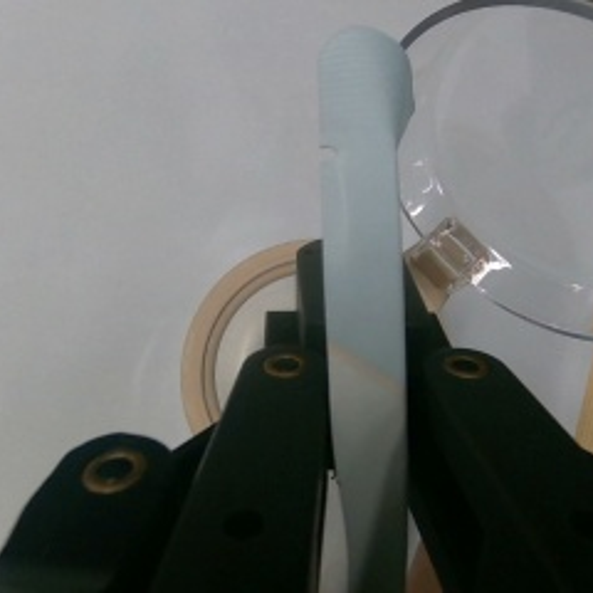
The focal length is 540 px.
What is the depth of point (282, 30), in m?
0.271
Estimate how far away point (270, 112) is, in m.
0.264
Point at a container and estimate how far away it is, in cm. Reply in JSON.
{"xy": [213, 352], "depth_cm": 15.3}
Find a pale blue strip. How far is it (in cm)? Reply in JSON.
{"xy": [364, 248], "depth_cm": 8.0}
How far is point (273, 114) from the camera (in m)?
0.264
